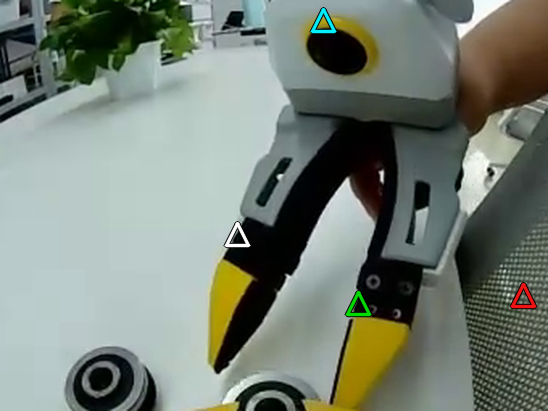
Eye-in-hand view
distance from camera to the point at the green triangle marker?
Approximately 4.7 inches.
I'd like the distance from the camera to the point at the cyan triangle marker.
Approximately 4.1 inches.
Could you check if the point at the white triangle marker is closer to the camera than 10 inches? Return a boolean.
True
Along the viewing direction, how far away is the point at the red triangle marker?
Approximately 6.6 inches.
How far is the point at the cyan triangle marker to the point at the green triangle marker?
Approximately 4.0 inches.
